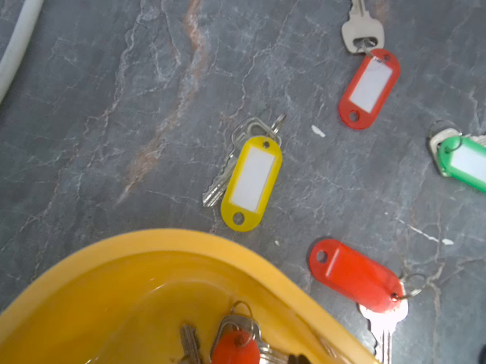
Q: Seen from the camera, which direction should I sweep my arm to get from the red tag at (371, 86) over to the yellow-tagged key at (243, 205): right or left?
A: Left.
Q: Starting at the red tag at (371, 86) in the picture, which direction, right or left, leads horizontally to the yellow-tagged key at (243, 205)?
A: Left.
Q: If this photo were rotated 180 degrees, which would then sit nearer the top edge, the yellow-tagged key at (243, 205) or the red-tagged key at (343, 269)?
A: The red-tagged key.
Q: A person stands in front of the camera, facing it. Which of their hands, right or left, is nearer to the red-tagged key at (343, 269)?
A: Left.
